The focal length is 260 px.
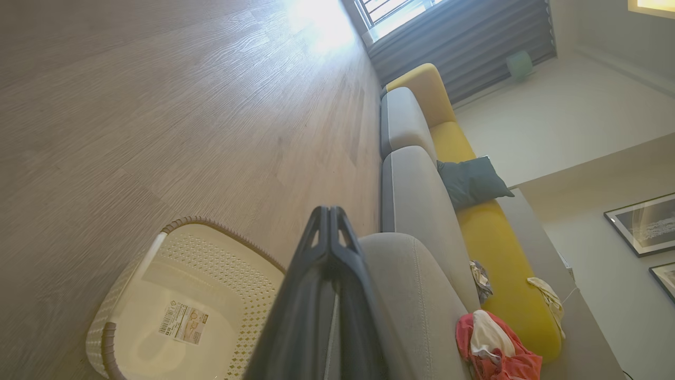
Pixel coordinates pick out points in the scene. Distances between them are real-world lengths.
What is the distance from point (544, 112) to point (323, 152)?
2582 millimetres

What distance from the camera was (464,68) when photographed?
3.204m

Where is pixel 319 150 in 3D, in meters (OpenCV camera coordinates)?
(-0.073, -0.145, 1.156)

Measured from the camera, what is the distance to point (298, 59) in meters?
1.310

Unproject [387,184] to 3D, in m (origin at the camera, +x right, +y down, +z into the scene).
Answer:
(0.324, 0.011, 1.632)

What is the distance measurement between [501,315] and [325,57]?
1.784 m

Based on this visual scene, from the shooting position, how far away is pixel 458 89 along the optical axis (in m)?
3.363

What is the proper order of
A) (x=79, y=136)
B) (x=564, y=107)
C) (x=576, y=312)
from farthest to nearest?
(x=564, y=107)
(x=576, y=312)
(x=79, y=136)

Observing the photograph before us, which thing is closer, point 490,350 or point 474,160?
point 490,350

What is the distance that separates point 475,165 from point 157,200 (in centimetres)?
202.9

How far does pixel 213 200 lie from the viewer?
598mm

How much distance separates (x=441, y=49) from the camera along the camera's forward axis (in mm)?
3099

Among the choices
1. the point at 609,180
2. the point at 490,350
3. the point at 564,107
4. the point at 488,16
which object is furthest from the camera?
the point at 488,16

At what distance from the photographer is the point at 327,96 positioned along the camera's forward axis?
1467mm

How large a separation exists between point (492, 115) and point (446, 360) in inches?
120.61

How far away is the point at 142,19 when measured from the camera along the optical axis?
23.52 inches

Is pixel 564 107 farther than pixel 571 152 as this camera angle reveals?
Yes

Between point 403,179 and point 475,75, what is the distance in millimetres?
2542

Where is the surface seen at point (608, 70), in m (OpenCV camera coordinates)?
(2.719, -1.119, 2.416)

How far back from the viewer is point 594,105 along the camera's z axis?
2241 millimetres

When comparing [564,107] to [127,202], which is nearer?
[127,202]

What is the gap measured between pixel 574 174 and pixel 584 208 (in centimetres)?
28.2

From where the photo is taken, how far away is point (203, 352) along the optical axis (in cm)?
45.2
